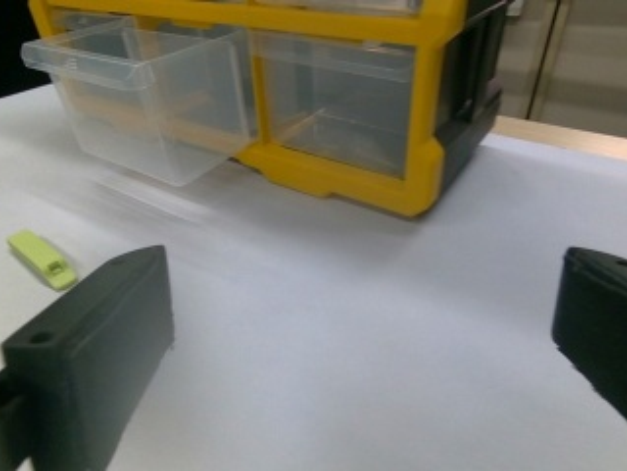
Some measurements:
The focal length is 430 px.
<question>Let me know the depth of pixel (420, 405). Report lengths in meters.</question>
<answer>Approx. 0.17 meters</answer>
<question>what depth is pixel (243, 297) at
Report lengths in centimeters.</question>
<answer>Approx. 23 centimeters</answer>
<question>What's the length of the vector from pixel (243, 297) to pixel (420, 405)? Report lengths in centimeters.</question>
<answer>Approx. 10 centimeters</answer>
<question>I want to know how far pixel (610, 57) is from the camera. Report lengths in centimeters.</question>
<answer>Approx. 119 centimeters</answer>
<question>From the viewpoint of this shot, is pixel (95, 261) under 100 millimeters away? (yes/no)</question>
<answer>No</answer>
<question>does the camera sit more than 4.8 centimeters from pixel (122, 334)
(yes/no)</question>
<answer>Yes</answer>
